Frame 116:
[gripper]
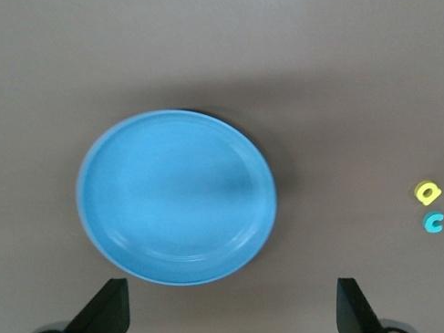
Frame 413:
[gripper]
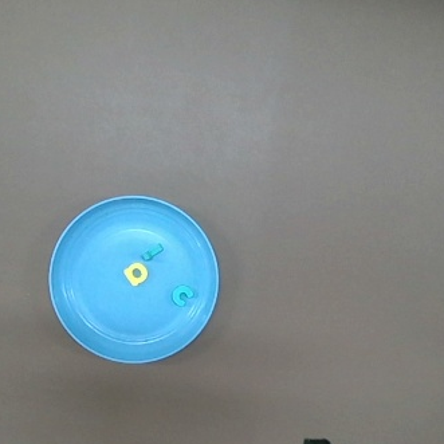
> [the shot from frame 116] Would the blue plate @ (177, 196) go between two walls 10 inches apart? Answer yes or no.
yes
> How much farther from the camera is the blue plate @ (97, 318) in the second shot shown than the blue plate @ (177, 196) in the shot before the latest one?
9.9 inches
